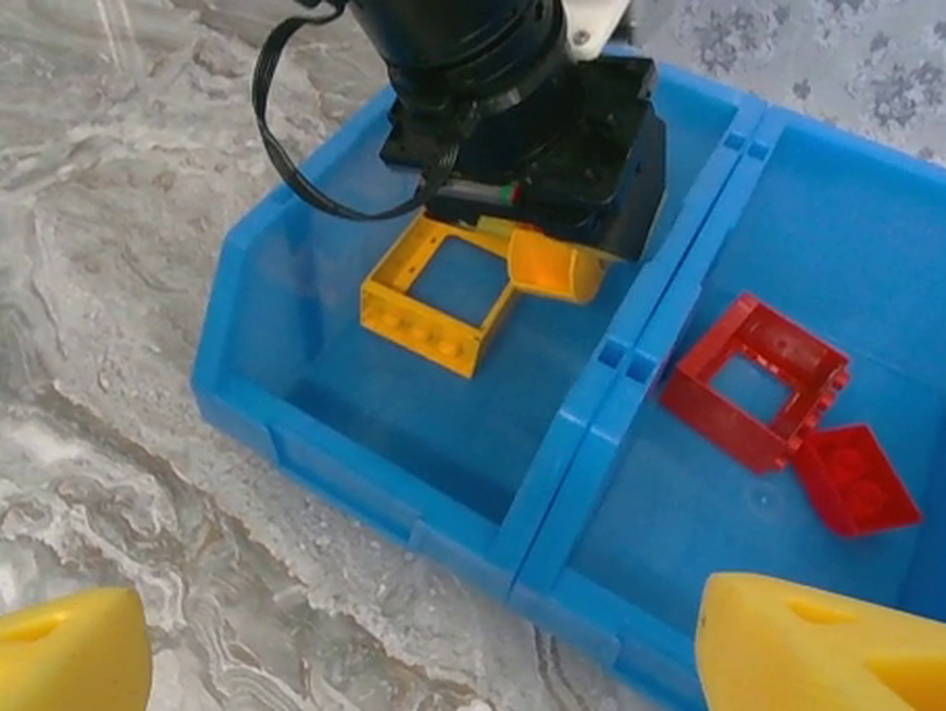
In a mirror-image copy of the picture, is the curved brick located at column 561, row 261 farther right than the red brick located at column 853, row 478?
yes

Someone told to hand over the right one of the curved brick located at column 561, row 261 and the red brick located at column 853, row 478, as seen in this photo, gives the curved brick located at column 561, row 261. Was that wrong?
yes

